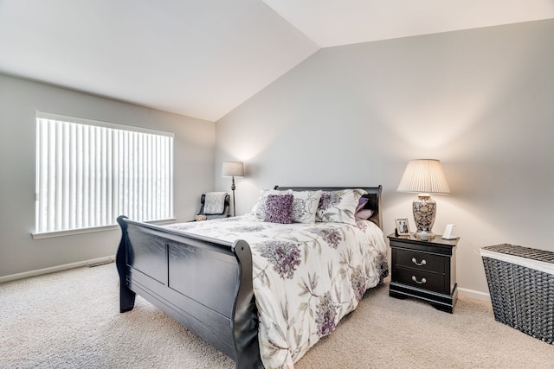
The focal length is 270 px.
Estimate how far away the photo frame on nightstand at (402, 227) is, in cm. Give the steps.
Endpoints: (402, 218), (402, 235)
Real size ~ 18.0 cm
Size in the image = 235 - 218 = 17 px
Distance = focal length * real size / size in the image = 270 * 18.0 / 17 = 285.9 cm
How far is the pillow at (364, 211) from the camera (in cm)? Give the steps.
Endpoints: (364, 196), (364, 220)
Real size ~ 26.7 cm
Size in the image = 220 - 196 = 24 px
Distance = focal length * real size / size in the image = 270 * 26.7 / 24 = 300.4 cm
